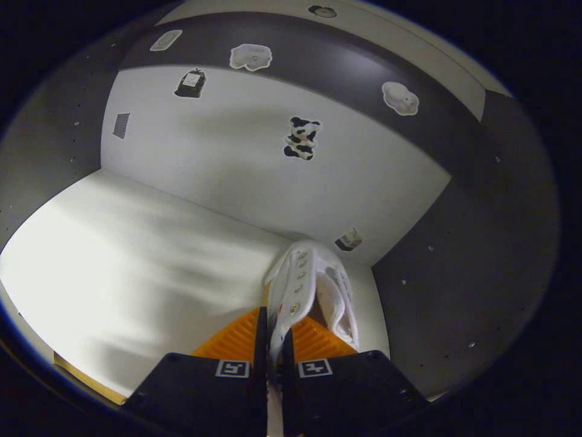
Guess how far the shelf located at (x=125, y=261) is from the lens. approximately 0.131 meters
Give me the direct distance from the surface at (x=122, y=144) to the shelf located at (x=125, y=261). approximately 0.198 meters
How much is the distance from the surface at (x=369, y=142) to the surface at (x=392, y=339)? approximately 0.273 meters
What's the depth to the surface at (x=330, y=105)? approximately 0.171 meters
